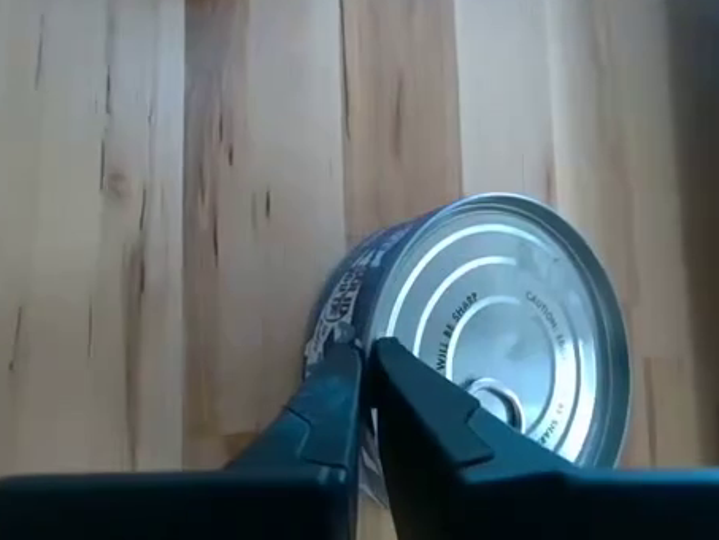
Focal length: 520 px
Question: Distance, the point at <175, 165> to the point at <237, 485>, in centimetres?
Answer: 8.5 centimetres

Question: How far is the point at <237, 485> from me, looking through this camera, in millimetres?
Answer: 34 millimetres

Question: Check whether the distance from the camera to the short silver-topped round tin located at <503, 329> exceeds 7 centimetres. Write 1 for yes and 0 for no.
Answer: 1

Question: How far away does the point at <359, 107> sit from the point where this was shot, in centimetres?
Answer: 12.8 centimetres

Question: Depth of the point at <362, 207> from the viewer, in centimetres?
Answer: 12.7 centimetres

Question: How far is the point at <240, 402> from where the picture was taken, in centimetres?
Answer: 10.9 centimetres

